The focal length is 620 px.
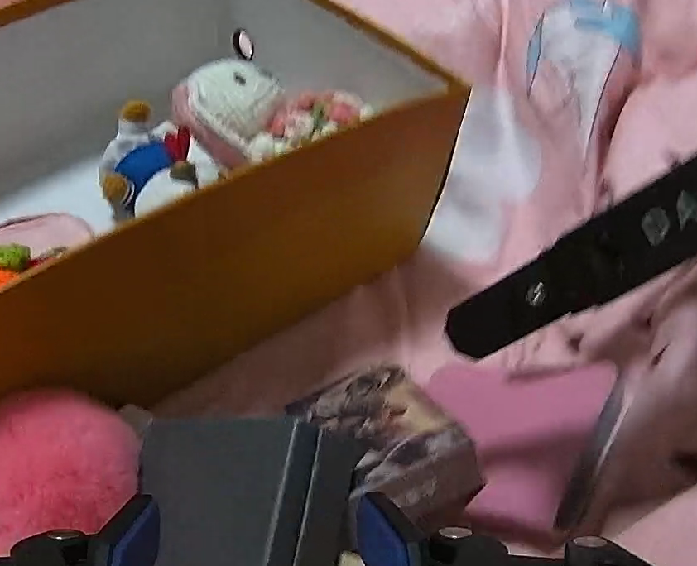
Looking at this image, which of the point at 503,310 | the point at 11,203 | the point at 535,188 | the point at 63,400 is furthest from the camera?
the point at 535,188

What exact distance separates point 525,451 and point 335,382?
0.097m

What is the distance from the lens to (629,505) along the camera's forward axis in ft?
0.642

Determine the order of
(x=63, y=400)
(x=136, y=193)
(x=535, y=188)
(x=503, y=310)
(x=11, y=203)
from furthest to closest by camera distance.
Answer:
(x=535, y=188), (x=11, y=203), (x=136, y=193), (x=63, y=400), (x=503, y=310)

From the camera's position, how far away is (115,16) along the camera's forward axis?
34.7 cm

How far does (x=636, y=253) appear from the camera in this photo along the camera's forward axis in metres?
0.122

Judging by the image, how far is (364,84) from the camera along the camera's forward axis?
1.105ft

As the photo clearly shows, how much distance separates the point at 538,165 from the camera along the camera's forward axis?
1.253 ft

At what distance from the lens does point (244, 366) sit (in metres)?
0.294

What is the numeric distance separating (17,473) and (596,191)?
31.5 centimetres

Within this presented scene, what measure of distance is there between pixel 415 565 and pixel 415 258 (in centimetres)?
27.6

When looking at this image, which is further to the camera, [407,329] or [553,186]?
[553,186]

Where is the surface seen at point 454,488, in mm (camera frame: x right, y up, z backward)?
(40, -73, -211)

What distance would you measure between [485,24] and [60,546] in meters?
0.418

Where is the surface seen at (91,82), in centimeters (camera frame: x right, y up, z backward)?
(-16.4, 13.7, -36.7)

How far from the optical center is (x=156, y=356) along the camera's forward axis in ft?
0.822

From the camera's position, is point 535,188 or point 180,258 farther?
point 535,188

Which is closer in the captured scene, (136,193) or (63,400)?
(63,400)

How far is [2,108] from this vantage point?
0.330m

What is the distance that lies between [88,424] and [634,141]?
1.036ft

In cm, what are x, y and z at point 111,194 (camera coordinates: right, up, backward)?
(-11.5, 4.6, -28.6)

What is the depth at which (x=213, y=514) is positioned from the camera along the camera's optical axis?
176 millimetres

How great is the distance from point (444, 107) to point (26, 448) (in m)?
0.228
